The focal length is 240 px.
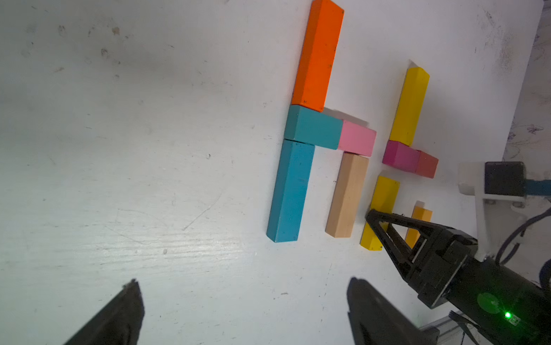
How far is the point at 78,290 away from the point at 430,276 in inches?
12.21

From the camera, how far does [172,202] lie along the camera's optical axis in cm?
17.3

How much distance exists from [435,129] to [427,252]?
0.674 ft

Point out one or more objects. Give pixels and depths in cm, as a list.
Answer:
- orange bar [317,55]: 21.0 cm
- plain wood bar [347,195]: 27.5 cm

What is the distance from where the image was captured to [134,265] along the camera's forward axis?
16.7cm

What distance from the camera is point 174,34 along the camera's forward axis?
5.89 inches

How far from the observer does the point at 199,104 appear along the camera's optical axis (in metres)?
0.170

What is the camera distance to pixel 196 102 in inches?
6.60

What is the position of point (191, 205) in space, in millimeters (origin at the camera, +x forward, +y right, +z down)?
(183, -67, 24)

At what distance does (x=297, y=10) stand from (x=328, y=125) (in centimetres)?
10.0

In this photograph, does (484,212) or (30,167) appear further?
(484,212)

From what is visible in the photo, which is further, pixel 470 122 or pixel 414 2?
pixel 470 122

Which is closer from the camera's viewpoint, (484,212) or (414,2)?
(484,212)

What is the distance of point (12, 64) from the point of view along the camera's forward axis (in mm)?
108

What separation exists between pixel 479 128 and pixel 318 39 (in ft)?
1.494

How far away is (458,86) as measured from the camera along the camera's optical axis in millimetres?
413

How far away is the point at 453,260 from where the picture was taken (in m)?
0.257

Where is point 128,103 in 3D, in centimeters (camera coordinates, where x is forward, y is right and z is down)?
(14.3, -9.6, -4.2)
